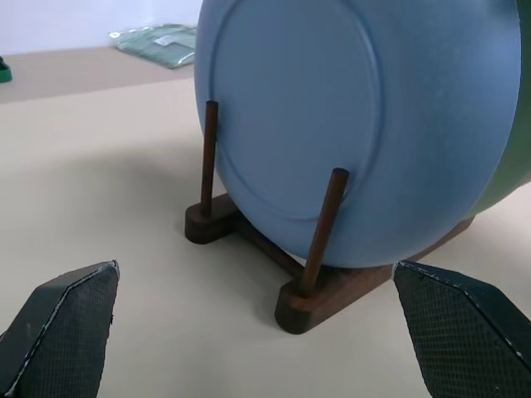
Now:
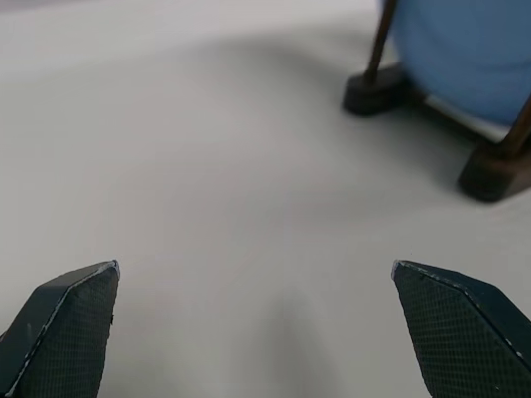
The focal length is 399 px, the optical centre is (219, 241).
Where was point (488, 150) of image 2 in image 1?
[291, 288]
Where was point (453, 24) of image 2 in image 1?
[254, 180]
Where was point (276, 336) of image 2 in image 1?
out of view
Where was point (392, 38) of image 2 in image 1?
[217, 175]
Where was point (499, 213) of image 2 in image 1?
[307, 342]
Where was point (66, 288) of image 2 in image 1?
on the gripper
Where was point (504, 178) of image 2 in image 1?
[305, 314]
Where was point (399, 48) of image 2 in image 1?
[224, 184]
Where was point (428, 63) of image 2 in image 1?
[243, 206]
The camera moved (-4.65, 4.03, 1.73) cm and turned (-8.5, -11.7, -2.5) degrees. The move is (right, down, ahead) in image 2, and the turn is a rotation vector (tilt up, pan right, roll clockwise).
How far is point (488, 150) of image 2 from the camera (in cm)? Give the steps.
In image 1: (291, 288)
Lens distortion: small
Without the rotation = (291, 288) rotated by (8.5, 11.7, 2.5) degrees = (378, 235)
Shift in x = 378 − 488 = -110 px
Pixels from centre = 378 − 219 = 159 px
Depth = (focal length × move right − pixels from centre × move ahead) ÷ shift = (399 × (-4.65) − 159 × 1.73) ÷ (-110) = (-1855.35 − 275.07) ÷ (-110) = -2130.42 ÷ (-110) = 19.4 cm
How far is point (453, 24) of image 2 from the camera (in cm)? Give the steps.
In image 1: (254, 180)
Lens distortion: small
Without the rotation = (254, 180) rotated by (8.5, 11.7, 2.5) degrees = (346, 117)
Shift in x = 346 − 453 = -107 px
Pixels from centre = 346 − 219 = 127 px
Depth = (focal length × move right − pixels from centre × move ahead) ÷ shift = (399 × (-4.65) − 127 × 1.73) ÷ (-107) = (-1855.35 − 219.71) ÷ (-107) = -2075.06 ÷ (-107) = 19.4 cm
